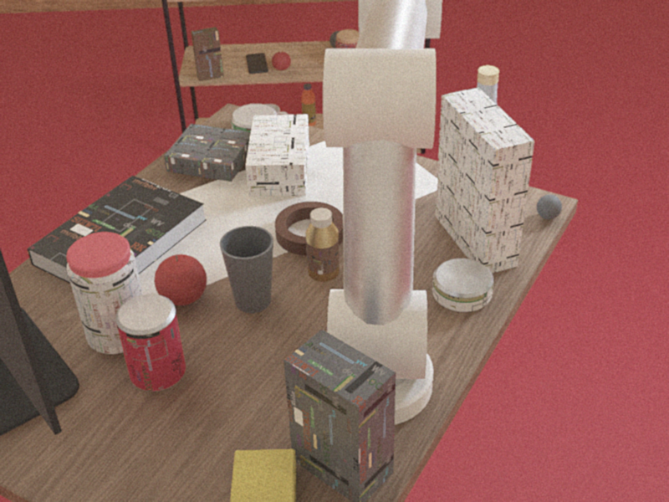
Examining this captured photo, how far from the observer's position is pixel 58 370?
117.2 centimetres

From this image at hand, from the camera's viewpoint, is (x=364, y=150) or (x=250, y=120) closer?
(x=364, y=150)

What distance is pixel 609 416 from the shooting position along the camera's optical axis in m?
2.263

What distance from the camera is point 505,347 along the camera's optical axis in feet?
8.079

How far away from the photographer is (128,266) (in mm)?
1141

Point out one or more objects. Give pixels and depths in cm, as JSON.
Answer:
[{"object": "jar", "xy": [102, 285], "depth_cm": 112.3}, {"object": "box", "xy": [341, 415], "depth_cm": 92.9}]

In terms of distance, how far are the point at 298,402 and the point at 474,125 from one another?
48.0cm

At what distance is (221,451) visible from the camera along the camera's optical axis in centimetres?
107.3

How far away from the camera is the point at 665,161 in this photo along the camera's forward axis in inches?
124.46

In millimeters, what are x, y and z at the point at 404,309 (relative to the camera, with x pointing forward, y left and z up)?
(1046, -82, -69)

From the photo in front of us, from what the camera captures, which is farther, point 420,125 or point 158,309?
point 158,309

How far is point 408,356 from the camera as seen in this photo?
1.039 meters

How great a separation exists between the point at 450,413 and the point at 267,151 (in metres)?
0.579

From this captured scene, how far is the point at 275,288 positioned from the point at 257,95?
7.928 feet

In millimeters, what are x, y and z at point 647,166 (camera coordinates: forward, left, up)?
(3139, -1108, 300)

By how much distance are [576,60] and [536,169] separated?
2.874ft

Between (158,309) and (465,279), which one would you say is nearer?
(158,309)

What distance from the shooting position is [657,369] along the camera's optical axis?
7.822ft
